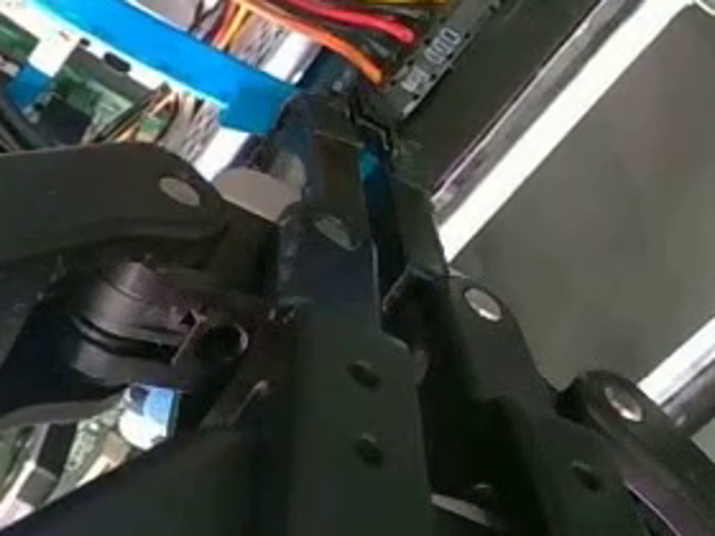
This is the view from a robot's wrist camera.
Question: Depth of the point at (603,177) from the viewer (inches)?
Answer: 10.2 in.

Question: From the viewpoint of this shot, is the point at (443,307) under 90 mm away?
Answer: No.

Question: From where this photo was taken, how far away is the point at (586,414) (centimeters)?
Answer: 11.8 cm.

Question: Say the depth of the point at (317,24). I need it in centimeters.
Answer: 14.6 cm.

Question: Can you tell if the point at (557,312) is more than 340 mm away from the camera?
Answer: No.

